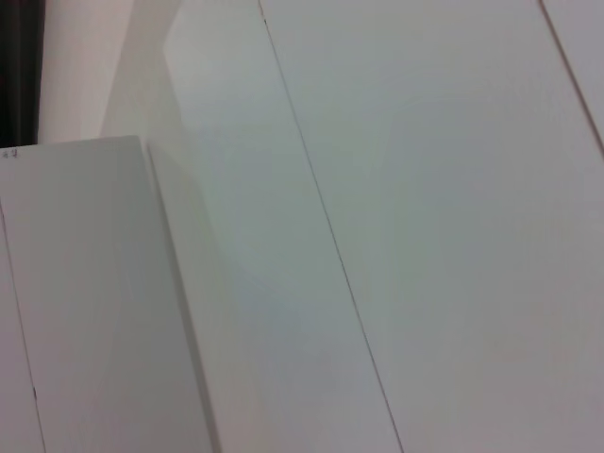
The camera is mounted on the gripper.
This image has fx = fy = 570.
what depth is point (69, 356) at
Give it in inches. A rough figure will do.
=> approximately 47 in
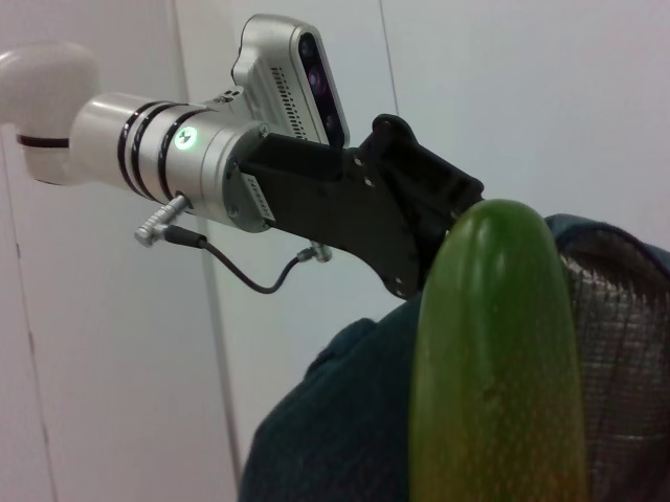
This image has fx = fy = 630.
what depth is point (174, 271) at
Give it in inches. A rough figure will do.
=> approximately 48 in
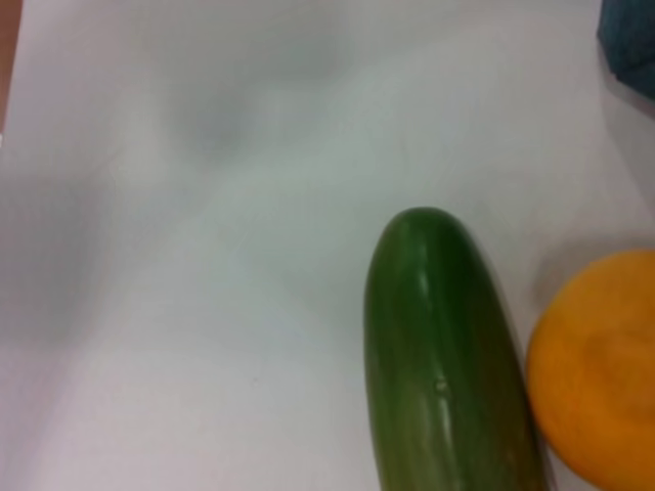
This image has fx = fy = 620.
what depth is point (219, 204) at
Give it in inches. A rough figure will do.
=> approximately 9 in
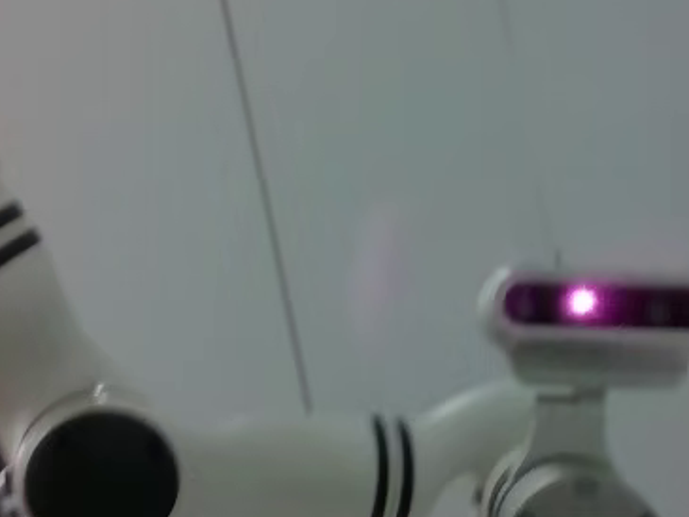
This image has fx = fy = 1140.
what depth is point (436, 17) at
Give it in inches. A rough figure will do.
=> approximately 52 in
